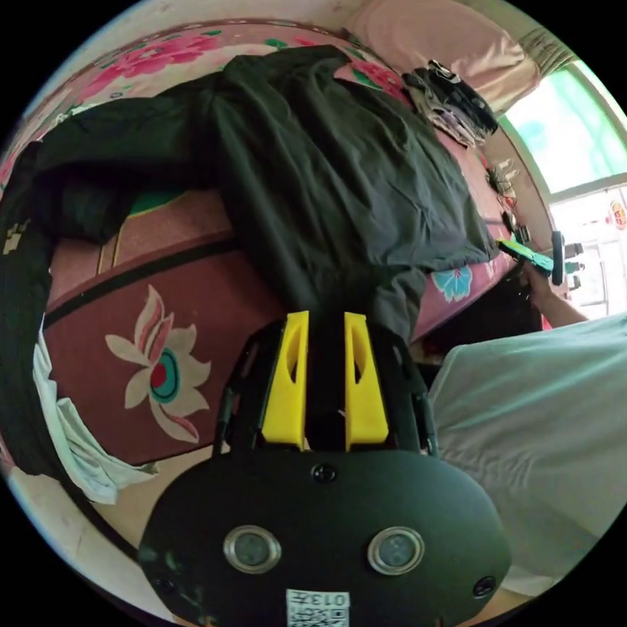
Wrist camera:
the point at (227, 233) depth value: 23.9 cm.
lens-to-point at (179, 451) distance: 19.8 cm.
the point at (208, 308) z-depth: 22.6 cm.
